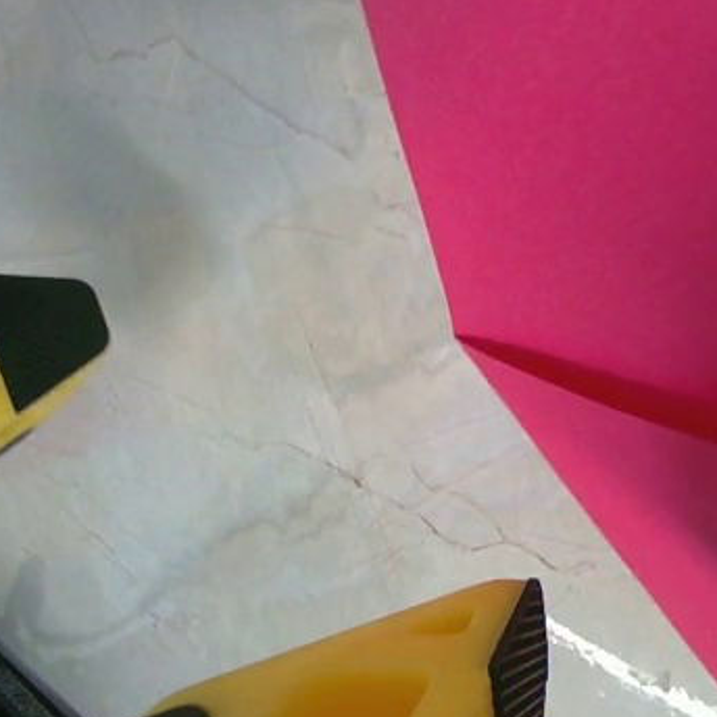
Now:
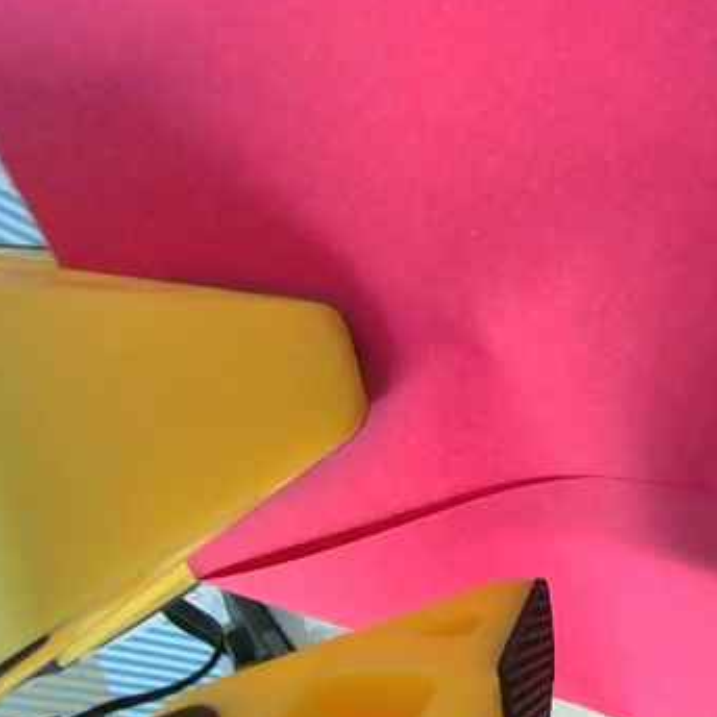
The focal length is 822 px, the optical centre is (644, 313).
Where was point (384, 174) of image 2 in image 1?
[547, 66]
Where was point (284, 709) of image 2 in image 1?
on the gripper
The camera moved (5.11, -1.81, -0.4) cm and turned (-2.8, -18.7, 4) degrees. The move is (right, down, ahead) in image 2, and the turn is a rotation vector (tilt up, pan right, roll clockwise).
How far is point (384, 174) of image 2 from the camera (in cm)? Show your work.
Match in image 1: (547, 66)
Lens distortion: small
Corrected for the turn = (547, 66) rotated by (2.8, 18.7, -4) degrees = (800, 16)
Shift in x = 800 - 384 = 416 px
Pixels from centre = 800 - 644 = 156 px
Depth = (focal length * move right - pixels from centre * move ahead) / shift = (822 * 5.11 - 156 * (-0.4)) / 416 = (4200.42 - (-62.4)) / 416 = 4262.82 / 416 = 10.2 cm
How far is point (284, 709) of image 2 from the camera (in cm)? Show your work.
Match in image 1: it moves with the camera, so can't triangulate
Depth by eye ≈ 6.3 cm
